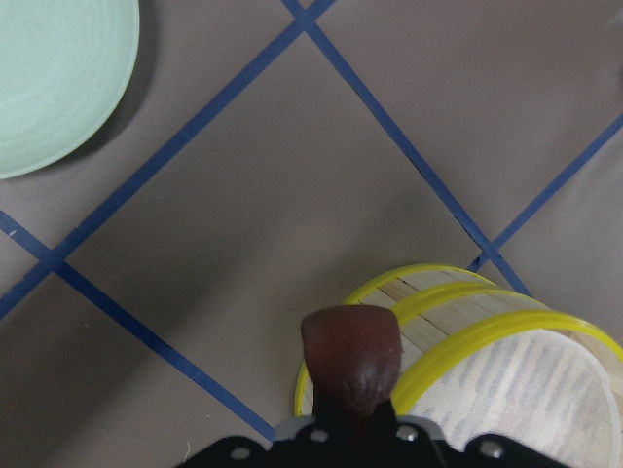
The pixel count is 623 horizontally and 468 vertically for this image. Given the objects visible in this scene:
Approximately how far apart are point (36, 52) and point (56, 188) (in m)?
0.083

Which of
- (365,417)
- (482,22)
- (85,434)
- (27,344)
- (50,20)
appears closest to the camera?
(365,417)

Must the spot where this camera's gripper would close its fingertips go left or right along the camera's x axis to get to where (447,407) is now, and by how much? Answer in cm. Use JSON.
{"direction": "right", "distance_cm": 7.6}

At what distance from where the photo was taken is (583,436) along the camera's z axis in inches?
13.24

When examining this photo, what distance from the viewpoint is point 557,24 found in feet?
1.223

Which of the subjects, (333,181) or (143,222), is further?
(333,181)

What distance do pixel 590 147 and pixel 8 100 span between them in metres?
0.452

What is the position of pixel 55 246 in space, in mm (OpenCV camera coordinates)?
(-172, 9, 297)

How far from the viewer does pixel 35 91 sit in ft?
0.903

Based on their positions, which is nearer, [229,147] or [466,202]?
[229,147]

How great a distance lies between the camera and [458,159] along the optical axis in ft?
1.207

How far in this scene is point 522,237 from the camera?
39.8cm

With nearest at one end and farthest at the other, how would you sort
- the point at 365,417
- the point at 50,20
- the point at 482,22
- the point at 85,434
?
1. the point at 365,417
2. the point at 50,20
3. the point at 85,434
4. the point at 482,22

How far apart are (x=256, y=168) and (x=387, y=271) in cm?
13.5

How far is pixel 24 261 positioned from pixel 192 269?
0.348 feet

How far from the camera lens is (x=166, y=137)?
30.4cm

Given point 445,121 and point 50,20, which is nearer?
point 50,20

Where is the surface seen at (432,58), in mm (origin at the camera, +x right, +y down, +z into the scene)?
(90, -135, 348)

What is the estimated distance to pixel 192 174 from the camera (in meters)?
0.313

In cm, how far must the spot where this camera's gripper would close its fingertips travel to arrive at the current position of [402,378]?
10.4

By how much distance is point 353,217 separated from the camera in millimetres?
352

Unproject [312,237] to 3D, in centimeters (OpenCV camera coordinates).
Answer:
(-0.2, 0.3, 34.5)

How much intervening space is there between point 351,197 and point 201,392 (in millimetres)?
187

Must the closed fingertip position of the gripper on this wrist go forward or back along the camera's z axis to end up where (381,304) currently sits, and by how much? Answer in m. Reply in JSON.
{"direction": "forward", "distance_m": 0.164}

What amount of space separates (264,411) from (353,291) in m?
0.119

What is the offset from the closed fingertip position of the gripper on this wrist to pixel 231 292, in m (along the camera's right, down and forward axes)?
(-0.075, -0.014, 0.174)

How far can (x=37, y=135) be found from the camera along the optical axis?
0.274m
